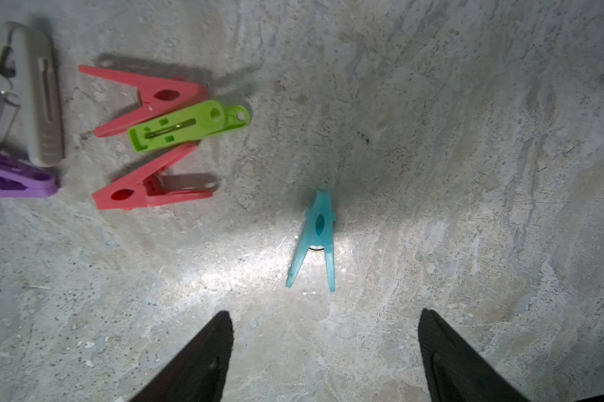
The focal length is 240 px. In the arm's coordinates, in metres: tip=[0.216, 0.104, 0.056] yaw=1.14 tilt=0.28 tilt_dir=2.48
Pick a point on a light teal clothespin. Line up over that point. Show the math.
Light teal clothespin: pixel (317, 235)
Spot straight below the gripper: (313, 256)
Gap right in the image ≈ 0.002 m
Gap up in the image ≈ 0.017 m
Image right, in the arm's axes = (cos(yaw), sin(yaw)) = (cos(1.14), sin(1.14)) = (0.418, 0.909)
Image up, in the arm's axes = (-sin(yaw), cos(yaw)) = (-0.909, 0.418)
Move = gap right × image right + gap up × image up = 0.002 × (0.418, 0.909) + 0.017 × (-0.909, 0.418) = (-0.015, 0.009) m
Target = tip + move = (0.216, 0.104) + (-0.015, 0.009) = (0.201, 0.113) m
Length of the move = √((-0.015)² + 0.009²) = 0.017 m
Lined up already (within 0.02 m)? 0.017 < 0.02, so yes
